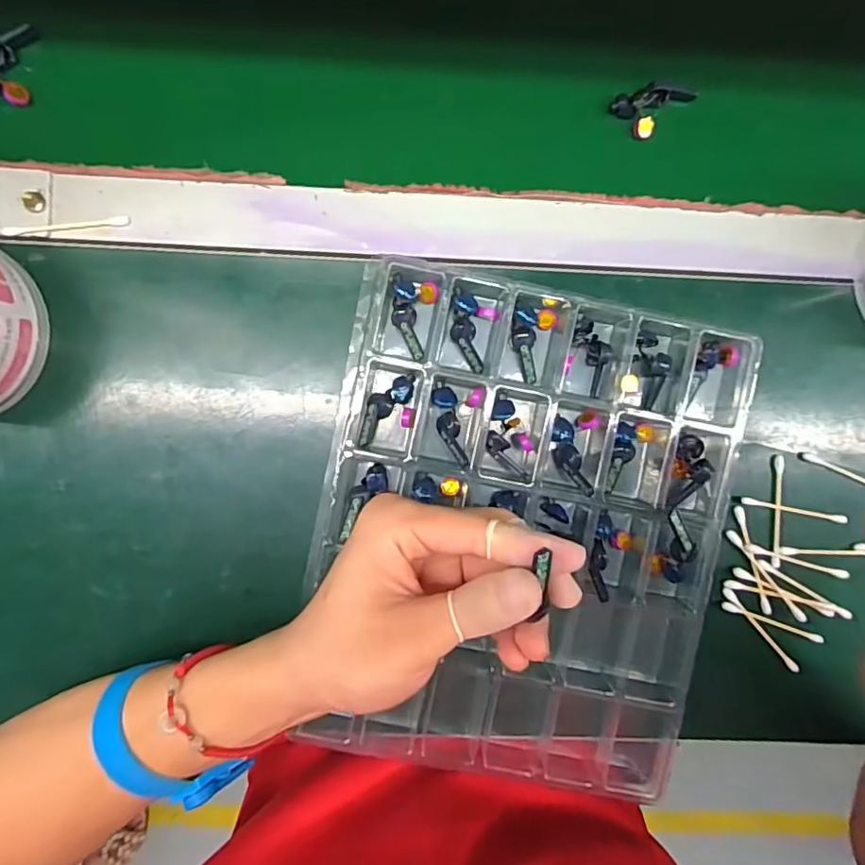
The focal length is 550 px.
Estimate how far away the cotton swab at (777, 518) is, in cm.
34.3
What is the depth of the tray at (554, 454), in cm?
32.9
